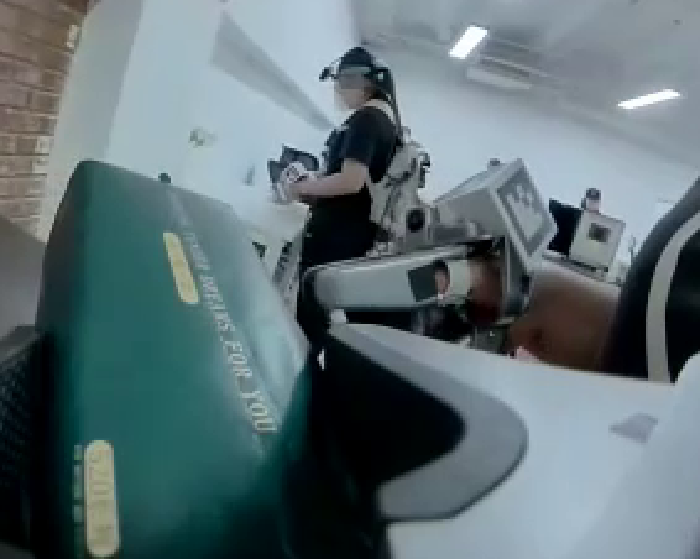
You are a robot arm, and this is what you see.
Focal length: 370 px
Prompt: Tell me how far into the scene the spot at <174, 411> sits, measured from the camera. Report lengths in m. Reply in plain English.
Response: From where the picture was taken, the spot at <174, 411> is about 0.094 m away.

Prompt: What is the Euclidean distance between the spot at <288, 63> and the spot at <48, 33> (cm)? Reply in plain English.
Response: Between the spot at <288, 63> and the spot at <48, 33>, the distance is 164.0 cm.

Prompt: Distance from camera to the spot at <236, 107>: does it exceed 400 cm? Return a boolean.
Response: false

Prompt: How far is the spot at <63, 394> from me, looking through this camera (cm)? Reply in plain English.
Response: The depth of the spot at <63, 394> is 8.0 cm.

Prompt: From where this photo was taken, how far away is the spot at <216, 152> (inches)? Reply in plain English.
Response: The spot at <216, 152> has a depth from the camera of 70.6 in.

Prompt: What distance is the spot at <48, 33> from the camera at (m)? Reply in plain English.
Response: Relative to the camera, the spot at <48, 33> sits at a depth of 0.522 m.

